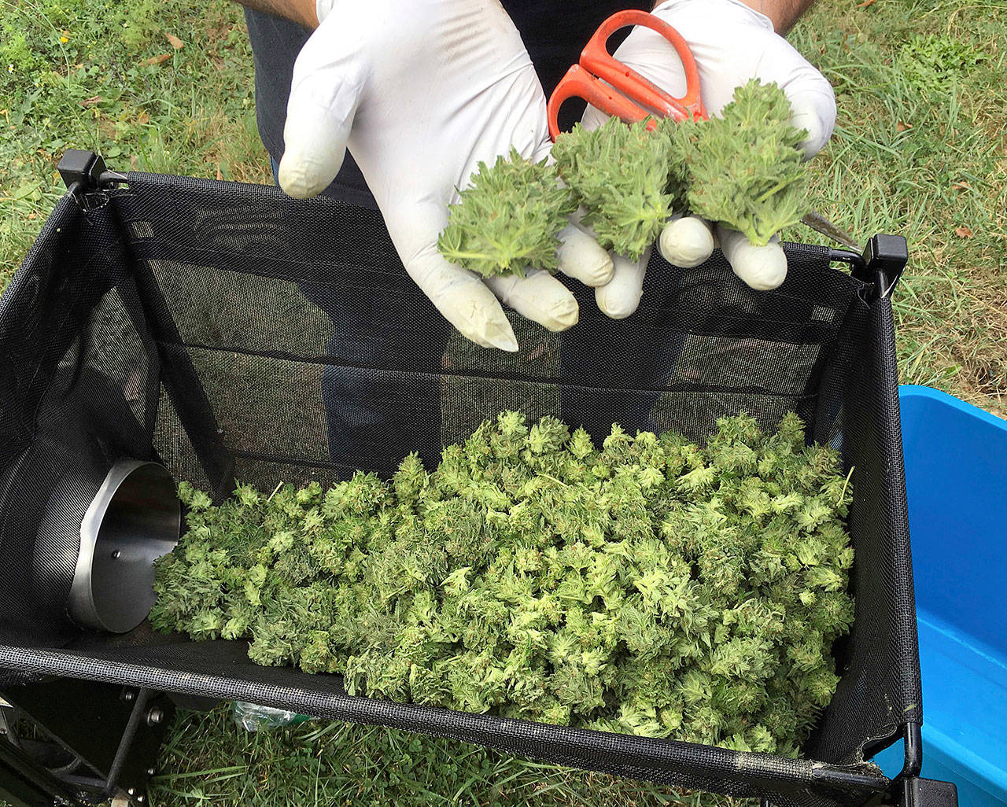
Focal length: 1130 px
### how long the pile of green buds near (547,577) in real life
524 mm

